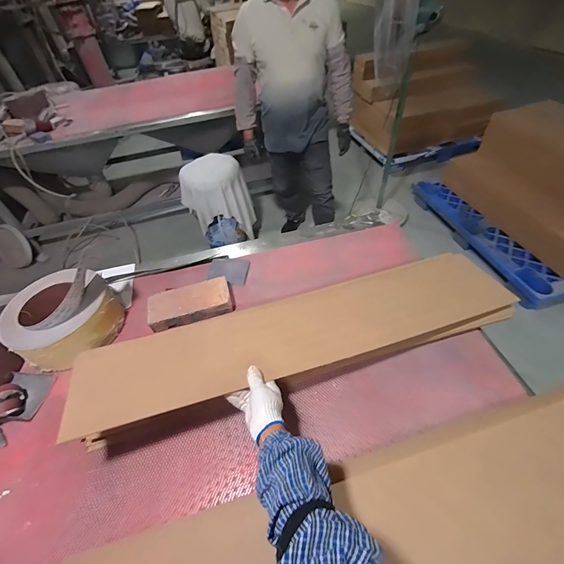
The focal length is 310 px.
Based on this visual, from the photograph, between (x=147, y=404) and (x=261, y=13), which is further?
(x=261, y=13)

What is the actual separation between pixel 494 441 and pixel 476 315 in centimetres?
28.1

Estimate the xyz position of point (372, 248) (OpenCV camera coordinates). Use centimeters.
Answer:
(28.2, -10.5, 96.4)

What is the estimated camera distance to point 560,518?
0.473 m

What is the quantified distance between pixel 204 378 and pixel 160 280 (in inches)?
18.23

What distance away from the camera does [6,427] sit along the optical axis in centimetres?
68.5

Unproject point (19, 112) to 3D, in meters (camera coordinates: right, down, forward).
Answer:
(-1.659, -1.070, 1.955)

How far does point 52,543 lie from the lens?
55.6cm

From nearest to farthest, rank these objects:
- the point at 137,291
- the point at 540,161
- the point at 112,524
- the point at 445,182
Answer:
the point at 112,524 → the point at 137,291 → the point at 540,161 → the point at 445,182

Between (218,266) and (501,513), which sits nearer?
(501,513)

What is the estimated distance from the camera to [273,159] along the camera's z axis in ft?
5.691

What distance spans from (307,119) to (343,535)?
1607 mm

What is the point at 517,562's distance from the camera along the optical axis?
1.527ft

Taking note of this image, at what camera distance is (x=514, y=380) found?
0.678m

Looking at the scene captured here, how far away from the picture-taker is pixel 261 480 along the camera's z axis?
42.3cm

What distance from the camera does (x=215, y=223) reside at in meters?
1.944

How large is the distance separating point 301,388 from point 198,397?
0.234 meters

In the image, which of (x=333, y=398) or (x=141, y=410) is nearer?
(x=141, y=410)

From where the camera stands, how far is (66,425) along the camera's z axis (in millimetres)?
544

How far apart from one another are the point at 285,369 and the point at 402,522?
0.314 m

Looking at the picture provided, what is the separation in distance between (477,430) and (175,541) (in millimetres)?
567

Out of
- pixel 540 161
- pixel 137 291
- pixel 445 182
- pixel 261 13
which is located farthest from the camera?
pixel 445 182

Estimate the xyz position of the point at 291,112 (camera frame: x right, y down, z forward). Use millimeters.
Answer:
(49, -833, 1523)
